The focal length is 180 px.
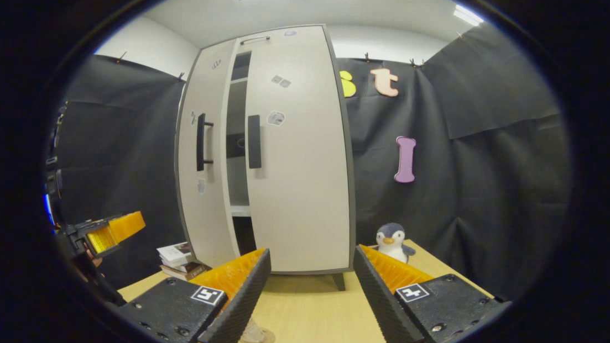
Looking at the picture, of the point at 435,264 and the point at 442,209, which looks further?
the point at 442,209

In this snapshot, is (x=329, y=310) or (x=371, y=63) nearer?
(x=329, y=310)

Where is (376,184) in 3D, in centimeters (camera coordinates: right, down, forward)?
(40.0, 8.1, 92.6)

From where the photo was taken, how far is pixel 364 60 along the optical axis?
38.14 inches

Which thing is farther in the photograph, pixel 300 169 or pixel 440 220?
pixel 440 220

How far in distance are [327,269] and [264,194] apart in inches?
11.46

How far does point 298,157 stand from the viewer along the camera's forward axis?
423 millimetres

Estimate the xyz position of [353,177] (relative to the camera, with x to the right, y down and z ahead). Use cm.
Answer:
(11.8, 1.5, 41.8)

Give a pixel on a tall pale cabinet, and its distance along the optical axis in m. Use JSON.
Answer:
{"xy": [306, 198], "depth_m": 0.420}

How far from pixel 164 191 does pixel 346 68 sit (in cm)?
142.1

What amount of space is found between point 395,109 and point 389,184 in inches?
20.21

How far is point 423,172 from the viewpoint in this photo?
87.9 centimetres

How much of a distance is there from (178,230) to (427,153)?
1579 mm

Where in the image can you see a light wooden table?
(311, 319)

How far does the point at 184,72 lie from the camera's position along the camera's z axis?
0.87 metres

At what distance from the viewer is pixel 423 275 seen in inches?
2.91

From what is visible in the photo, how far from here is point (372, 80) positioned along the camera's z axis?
93.7cm

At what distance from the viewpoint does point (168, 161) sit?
0.83 metres

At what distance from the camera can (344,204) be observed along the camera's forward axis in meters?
0.42
